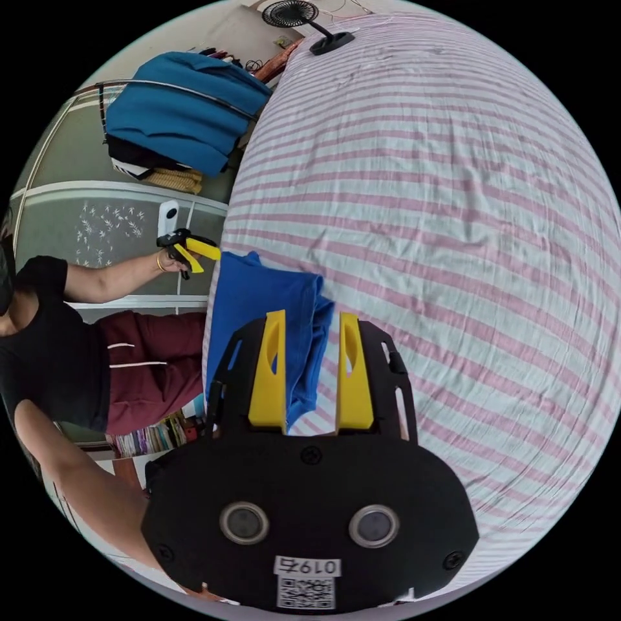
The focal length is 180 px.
<question>Give the depth of the spot at pixel (396, 264) relative to the camera. Answer in mm.</question>
<answer>254mm</answer>
<question>Can you measure the spot at pixel (382, 167) to the spot at pixel (396, 264) in mm?</question>
<answer>185mm</answer>
<question>How much distance separates the camera from the spot at pixel (247, 220) in mm?</question>
<answer>540mm</answer>
<question>Could you estimate how far the spot at pixel (361, 260) is from the camera in mm?</question>
<answer>293mm</answer>
<question>How far is the spot at pixel (182, 422) from me, looking through this camera in mm?</question>
<answer>2095mm</answer>
